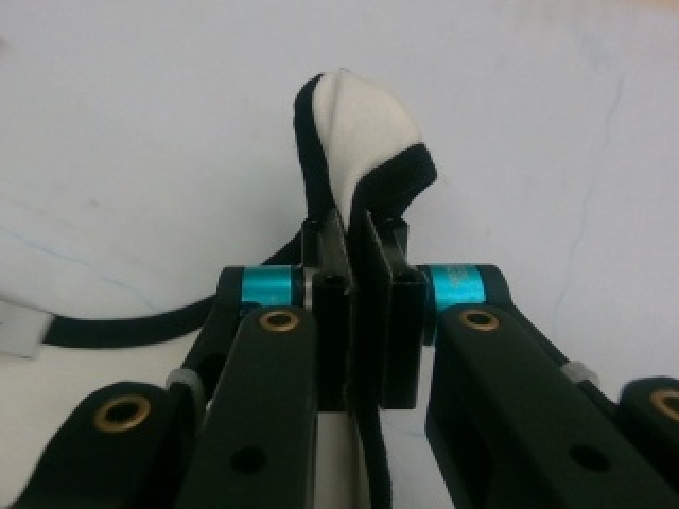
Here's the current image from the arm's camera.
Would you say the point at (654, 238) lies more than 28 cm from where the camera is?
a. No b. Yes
a.
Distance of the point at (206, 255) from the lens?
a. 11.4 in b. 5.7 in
b.
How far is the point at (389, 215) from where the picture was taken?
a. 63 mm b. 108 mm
b.
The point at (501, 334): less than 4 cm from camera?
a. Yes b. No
b.
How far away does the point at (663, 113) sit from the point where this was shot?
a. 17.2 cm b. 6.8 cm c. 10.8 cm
a.
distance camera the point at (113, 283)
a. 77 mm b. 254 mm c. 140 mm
c.
